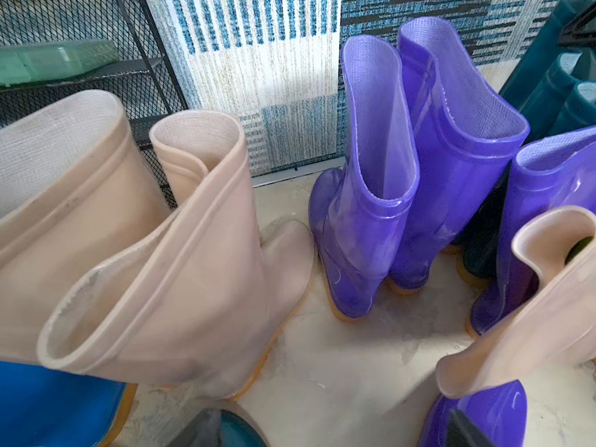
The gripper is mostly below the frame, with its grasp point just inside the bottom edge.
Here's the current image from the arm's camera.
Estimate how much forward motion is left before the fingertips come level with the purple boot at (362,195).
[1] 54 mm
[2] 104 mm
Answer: 2
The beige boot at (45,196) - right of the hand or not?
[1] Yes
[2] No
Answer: 2
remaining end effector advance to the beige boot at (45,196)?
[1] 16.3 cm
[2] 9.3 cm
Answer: 2
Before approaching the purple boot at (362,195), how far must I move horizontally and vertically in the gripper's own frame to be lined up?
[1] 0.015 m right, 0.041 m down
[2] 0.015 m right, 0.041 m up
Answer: 2
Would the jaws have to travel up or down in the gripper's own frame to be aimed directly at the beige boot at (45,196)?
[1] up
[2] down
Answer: 1
